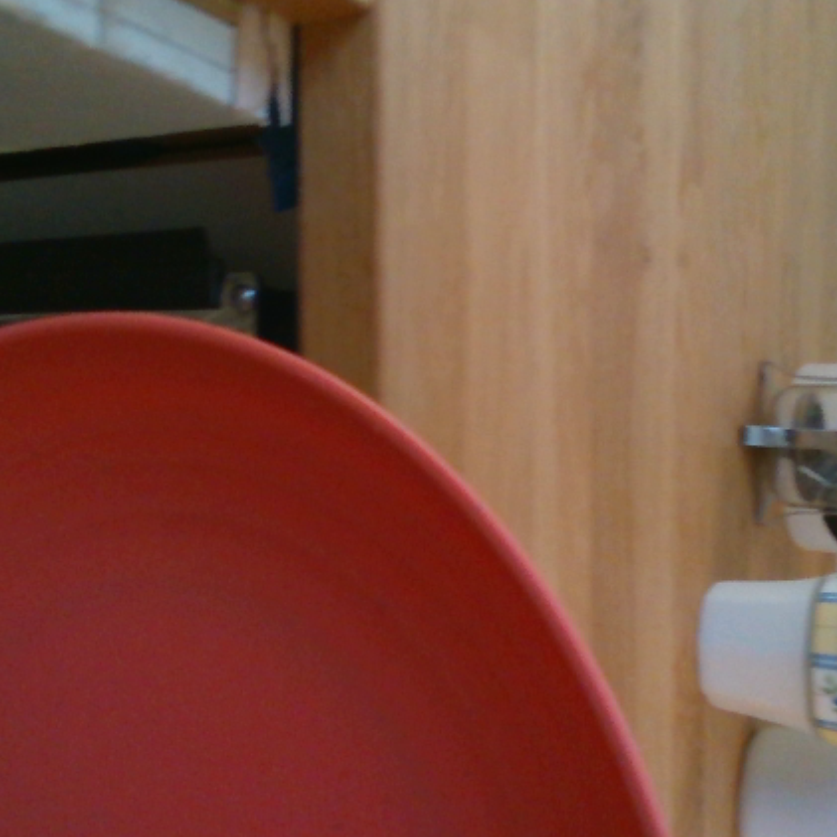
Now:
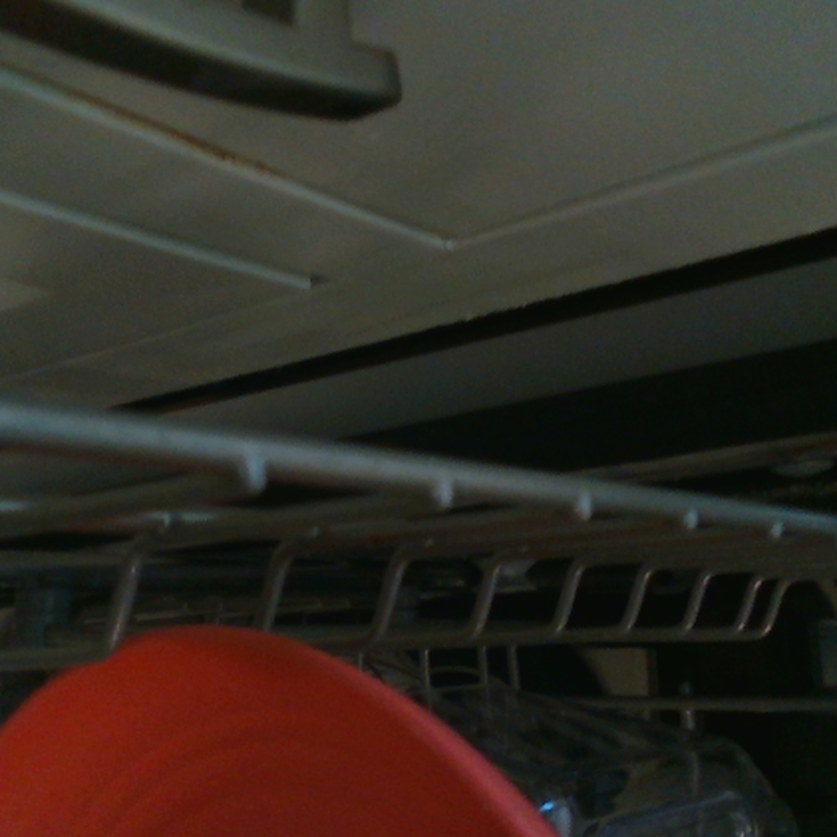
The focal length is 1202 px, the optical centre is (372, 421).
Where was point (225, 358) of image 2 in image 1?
out of view
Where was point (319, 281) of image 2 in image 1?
out of view
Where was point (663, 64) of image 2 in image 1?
out of view
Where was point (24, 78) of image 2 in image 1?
out of view
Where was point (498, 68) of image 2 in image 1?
out of view
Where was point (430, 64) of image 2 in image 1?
out of view
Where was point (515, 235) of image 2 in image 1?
out of view
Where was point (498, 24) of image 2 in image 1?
out of view
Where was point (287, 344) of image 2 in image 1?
out of view
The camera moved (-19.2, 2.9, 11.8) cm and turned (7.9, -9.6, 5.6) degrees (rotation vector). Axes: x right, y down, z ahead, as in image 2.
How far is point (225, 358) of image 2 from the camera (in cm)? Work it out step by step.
In image 1: out of view, so can't triangulate
Depth by eye ~ 41.8 cm
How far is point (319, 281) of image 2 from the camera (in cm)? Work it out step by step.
In image 1: out of view, so can't triangulate
Depth by eye ~ 33.7 cm
